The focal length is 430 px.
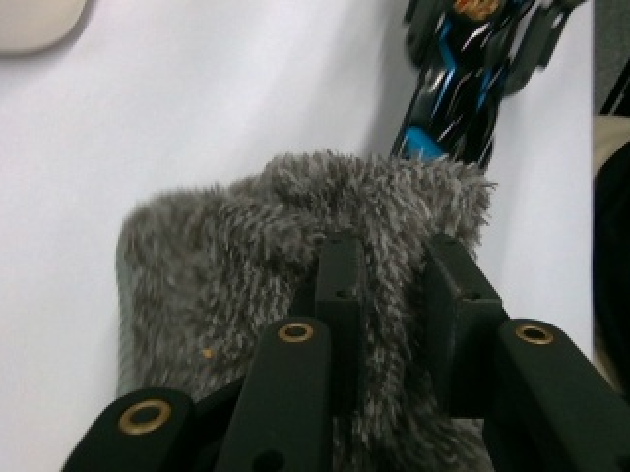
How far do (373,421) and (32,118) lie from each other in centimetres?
21.9

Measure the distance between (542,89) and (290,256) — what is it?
0.643 feet

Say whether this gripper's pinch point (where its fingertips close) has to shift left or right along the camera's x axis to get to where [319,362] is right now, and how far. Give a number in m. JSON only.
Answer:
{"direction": "left", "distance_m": 0.018}

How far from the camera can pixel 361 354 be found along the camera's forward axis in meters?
0.078

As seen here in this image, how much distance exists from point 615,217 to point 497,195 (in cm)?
14.9

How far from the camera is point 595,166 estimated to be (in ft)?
1.059

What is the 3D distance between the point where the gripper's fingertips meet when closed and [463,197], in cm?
2.8

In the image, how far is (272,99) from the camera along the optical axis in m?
0.220

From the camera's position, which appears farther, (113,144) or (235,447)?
(113,144)

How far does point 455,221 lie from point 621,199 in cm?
25.8

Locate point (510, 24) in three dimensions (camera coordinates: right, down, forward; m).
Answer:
(0.076, -0.082, 0.159)

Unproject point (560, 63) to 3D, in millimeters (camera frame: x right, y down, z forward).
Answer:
(138, -97, 229)

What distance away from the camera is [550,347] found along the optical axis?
0.063 meters

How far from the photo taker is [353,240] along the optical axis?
9.4cm

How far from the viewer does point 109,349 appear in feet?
0.574

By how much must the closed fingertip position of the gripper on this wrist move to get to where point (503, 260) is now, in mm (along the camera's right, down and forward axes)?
(65, 4, 73)

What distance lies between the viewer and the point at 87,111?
219 mm

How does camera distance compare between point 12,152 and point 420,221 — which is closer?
point 420,221

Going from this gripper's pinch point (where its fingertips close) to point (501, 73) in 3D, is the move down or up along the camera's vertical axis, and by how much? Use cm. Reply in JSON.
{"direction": "up", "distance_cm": 7.1}

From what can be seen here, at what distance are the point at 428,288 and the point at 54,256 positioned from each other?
168 mm

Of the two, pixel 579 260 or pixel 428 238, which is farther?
pixel 579 260

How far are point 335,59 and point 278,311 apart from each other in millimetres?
173

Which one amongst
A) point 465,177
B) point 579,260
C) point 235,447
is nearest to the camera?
point 235,447

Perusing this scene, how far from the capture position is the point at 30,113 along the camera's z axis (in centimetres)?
21.8

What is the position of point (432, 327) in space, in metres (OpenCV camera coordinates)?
(0.024, 0.019, 0.085)

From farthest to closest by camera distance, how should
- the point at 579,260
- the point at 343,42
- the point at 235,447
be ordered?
the point at 343,42, the point at 579,260, the point at 235,447

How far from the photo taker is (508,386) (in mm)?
62
